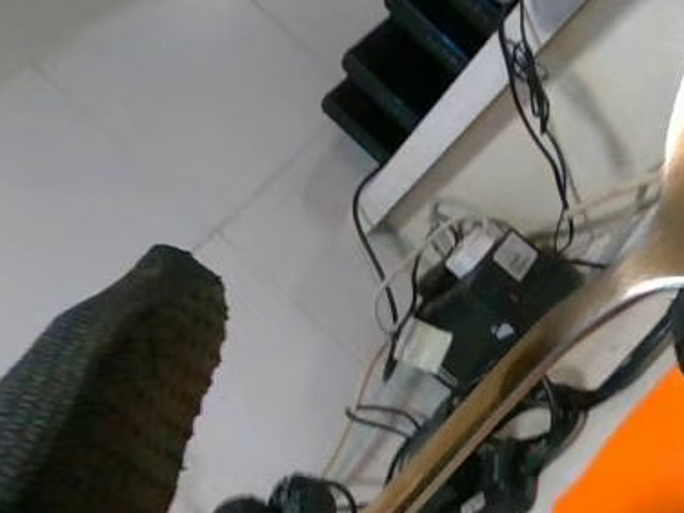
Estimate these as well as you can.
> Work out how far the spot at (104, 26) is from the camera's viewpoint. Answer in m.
Approximately 0.911 m
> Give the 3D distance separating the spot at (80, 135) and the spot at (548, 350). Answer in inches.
Approximately 32.9 in
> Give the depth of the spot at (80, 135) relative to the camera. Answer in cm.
Approximately 85.9 cm
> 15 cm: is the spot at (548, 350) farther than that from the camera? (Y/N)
N
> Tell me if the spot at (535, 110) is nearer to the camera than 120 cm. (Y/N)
Y
